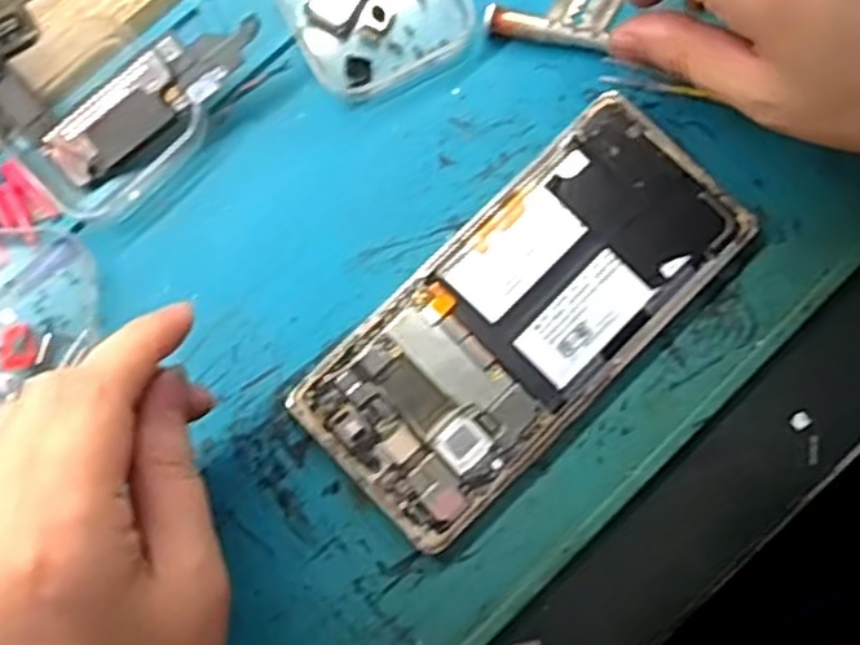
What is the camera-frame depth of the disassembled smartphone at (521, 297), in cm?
31.9
